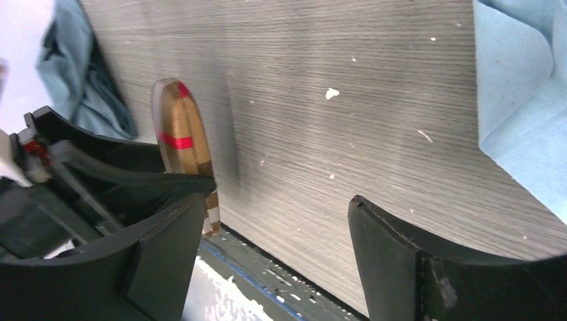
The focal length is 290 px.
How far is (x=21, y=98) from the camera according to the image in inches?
22.65

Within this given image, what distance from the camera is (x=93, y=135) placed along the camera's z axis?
0.24 metres

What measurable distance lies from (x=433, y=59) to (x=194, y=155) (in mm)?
180

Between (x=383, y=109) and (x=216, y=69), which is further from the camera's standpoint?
(x=216, y=69)

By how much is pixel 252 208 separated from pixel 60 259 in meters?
0.26

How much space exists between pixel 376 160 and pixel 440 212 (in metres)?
0.05

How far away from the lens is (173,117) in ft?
0.71

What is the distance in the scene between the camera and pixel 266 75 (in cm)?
22.8

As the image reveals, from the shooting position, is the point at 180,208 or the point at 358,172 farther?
the point at 358,172

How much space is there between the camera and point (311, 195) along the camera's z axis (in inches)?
9.60

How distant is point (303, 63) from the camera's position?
199 millimetres

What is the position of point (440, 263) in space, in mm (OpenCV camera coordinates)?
(36, 22, 64)

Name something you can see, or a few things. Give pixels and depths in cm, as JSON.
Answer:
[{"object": "light blue cloth", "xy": [528, 100], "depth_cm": 11.9}]

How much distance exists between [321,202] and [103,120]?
380mm

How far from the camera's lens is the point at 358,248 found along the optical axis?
131 mm

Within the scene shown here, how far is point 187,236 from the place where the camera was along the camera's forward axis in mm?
123

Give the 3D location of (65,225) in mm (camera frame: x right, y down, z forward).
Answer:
(-137, 39, 183)
